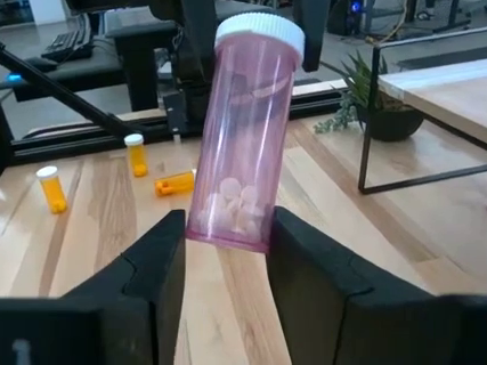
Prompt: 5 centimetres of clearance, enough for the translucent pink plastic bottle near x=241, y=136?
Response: yes

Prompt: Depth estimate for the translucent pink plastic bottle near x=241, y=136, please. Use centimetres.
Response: 10.2 centimetres

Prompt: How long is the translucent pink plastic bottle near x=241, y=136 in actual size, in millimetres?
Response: 65 millimetres

